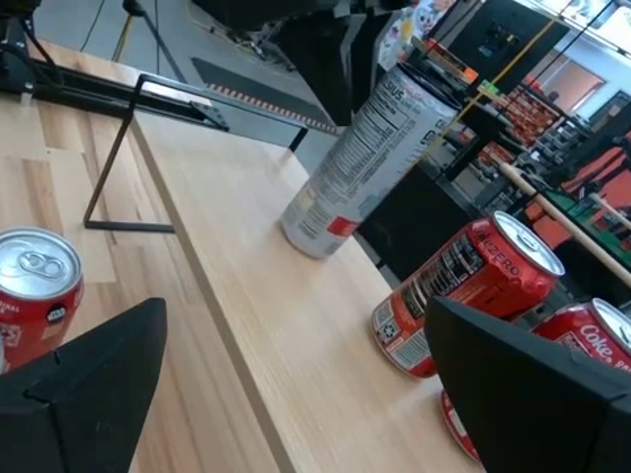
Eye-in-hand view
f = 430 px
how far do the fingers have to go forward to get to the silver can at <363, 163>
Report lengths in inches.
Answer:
about 8.0 in
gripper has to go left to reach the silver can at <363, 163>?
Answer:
no
